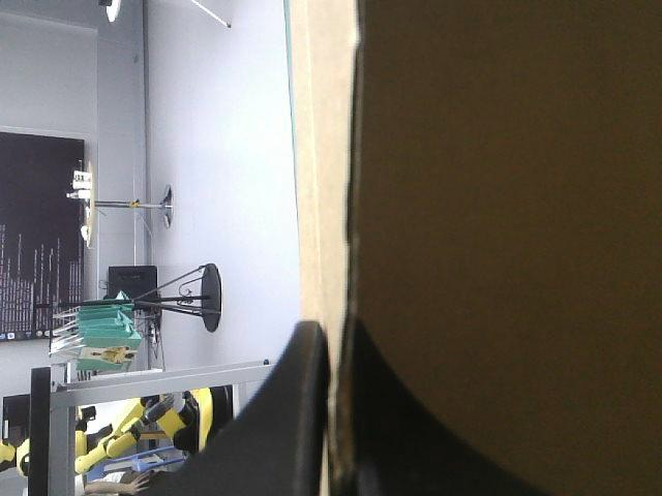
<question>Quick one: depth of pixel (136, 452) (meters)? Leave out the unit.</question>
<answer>2.36</answer>
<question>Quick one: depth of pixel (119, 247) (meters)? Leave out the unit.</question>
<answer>3.83</answer>
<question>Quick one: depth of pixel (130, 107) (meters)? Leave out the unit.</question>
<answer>4.06</answer>
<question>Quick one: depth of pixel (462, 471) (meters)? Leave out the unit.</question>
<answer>0.06</answer>
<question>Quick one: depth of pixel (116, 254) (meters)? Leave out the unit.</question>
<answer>3.81</answer>
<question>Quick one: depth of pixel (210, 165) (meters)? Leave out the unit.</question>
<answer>3.12</answer>
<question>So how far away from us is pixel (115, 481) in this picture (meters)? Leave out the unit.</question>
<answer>2.22</answer>
